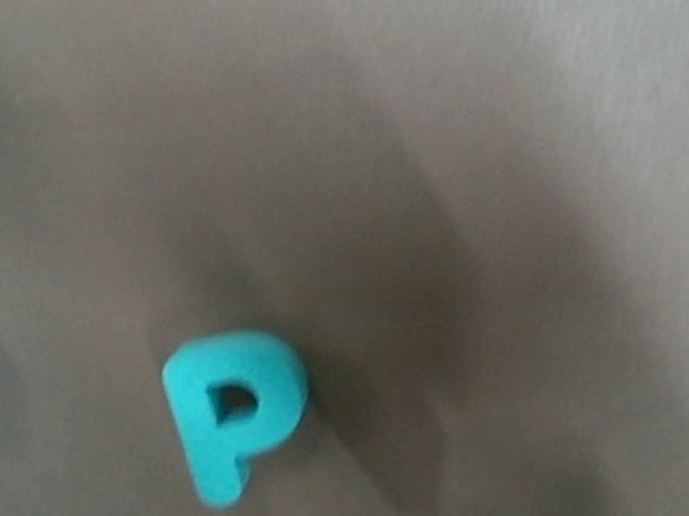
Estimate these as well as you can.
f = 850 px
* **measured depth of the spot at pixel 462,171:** 5.9 inches
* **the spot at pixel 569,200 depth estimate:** 5.9 inches
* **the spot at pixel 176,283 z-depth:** 6.3 inches
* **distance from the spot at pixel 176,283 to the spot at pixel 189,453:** 1.3 inches
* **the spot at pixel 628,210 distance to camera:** 5.8 inches
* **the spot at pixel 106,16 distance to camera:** 5.8 inches
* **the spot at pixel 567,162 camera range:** 5.8 inches
